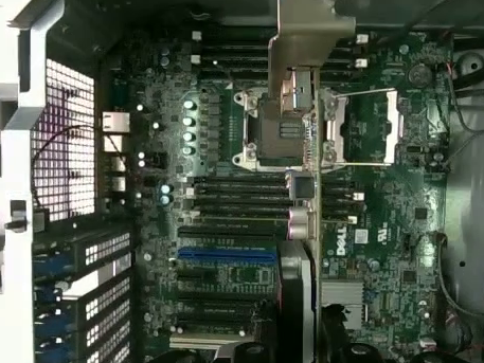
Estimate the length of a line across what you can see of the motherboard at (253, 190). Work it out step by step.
True span ≈ 29.1 cm
Edges: (129, 189), (444, 194)
Apparent span = √((444 − 129)² + (194 − 189)²) = 315 px
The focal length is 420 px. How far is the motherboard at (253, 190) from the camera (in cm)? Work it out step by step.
Depth = focal length × true span ÷ apparent span = 420 × 29.1 ÷ 315 = 38.8 cm
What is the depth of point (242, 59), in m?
0.375
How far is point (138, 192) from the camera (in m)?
0.388
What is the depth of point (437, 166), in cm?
37.4
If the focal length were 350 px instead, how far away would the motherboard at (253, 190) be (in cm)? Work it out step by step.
Depth = focal length × true span ÷ apparent span = 350 × 29.1 ÷ 315 = 32.3 cm
